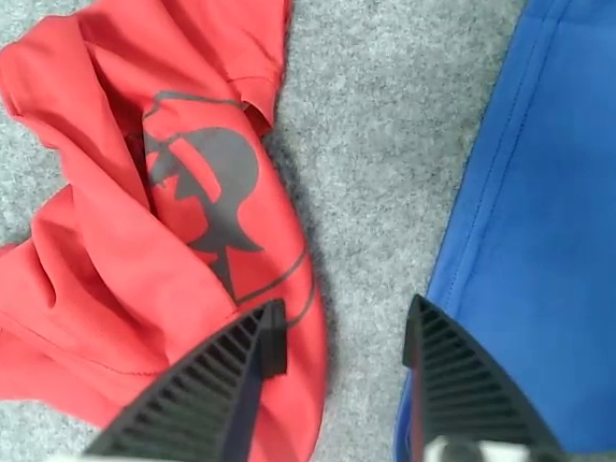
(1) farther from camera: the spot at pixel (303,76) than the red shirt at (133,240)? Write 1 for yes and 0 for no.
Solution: 1
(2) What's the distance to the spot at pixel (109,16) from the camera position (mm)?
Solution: about 220 mm
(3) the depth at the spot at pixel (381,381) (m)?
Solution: about 0.242 m
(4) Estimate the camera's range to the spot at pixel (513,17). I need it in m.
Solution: about 0.224 m
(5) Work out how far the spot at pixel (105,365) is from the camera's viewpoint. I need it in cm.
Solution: about 20.5 cm
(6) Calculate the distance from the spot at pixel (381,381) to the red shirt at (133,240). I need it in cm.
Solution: about 13.6 cm
